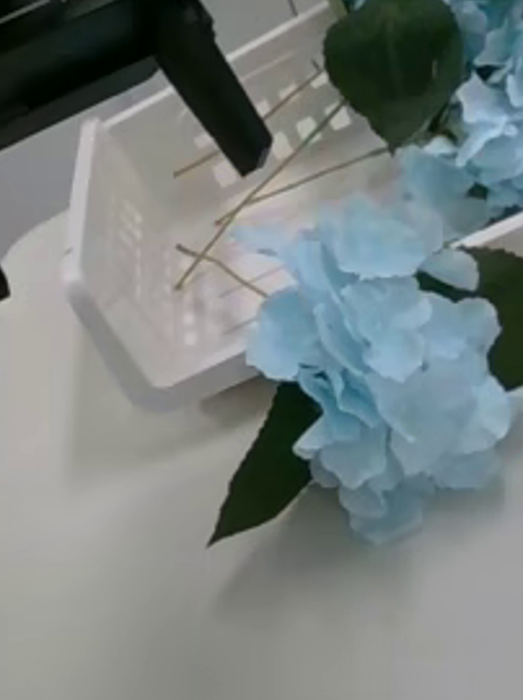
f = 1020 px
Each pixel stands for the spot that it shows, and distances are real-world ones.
Question: Give me the direct distance from the spot at pixel (73, 690) to the spot at pixel (495, 610).
Answer: 22.0 cm

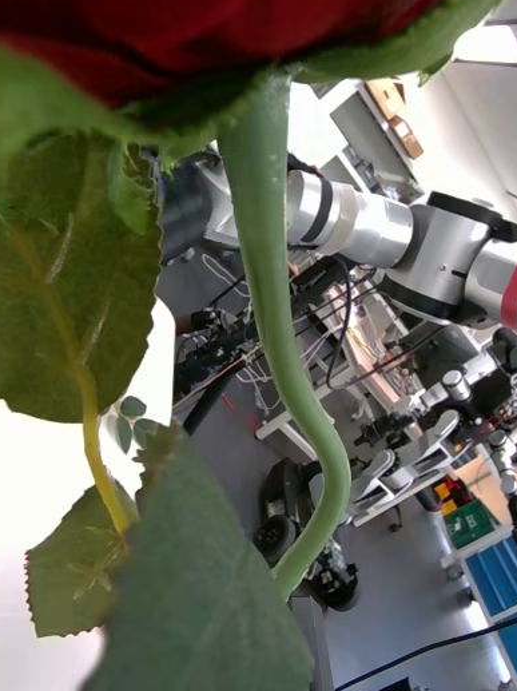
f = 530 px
Question: Give me the direct distance from the spot at pixel (389, 473) to the spot at pixel (498, 607).
Answer: 248.4 cm

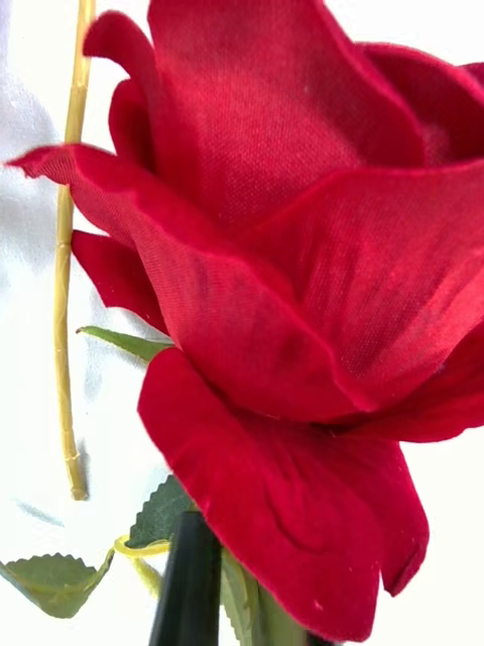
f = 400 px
Question: Give me the direct distance from the spot at pixel (82, 418) to the spot at pixel (462, 541).
Answer: 11.7 cm

